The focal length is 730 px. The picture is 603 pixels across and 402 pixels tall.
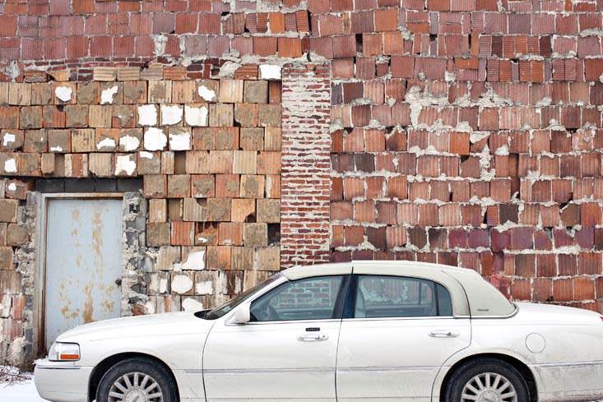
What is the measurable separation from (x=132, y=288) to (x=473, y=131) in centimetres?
500

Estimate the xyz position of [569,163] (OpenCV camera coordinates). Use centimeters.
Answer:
(356, -50, 970)

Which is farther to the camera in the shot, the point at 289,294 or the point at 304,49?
the point at 304,49

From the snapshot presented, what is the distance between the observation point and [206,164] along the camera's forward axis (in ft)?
32.3

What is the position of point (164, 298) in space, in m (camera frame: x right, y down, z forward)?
(-1.82, 1.29, 9.76)

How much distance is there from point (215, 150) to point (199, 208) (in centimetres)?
81

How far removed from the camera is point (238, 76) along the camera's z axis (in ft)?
32.8

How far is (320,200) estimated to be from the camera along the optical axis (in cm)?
969

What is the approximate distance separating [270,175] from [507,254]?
10.8 feet

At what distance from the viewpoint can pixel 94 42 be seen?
33.4ft

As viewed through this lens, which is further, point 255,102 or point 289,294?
point 255,102

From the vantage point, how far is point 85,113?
33.0 ft

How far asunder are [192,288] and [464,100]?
173 inches

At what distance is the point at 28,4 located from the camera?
10.3m

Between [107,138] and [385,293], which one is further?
[107,138]

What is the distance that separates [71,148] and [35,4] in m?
2.10

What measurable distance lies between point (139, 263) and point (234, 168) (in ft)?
5.90

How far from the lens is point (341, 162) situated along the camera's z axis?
9.75 m

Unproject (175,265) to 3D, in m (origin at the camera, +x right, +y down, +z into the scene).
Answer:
(-1.67, 0.86, 9.79)

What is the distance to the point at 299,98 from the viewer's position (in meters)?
9.87

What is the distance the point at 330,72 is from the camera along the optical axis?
9.89 metres
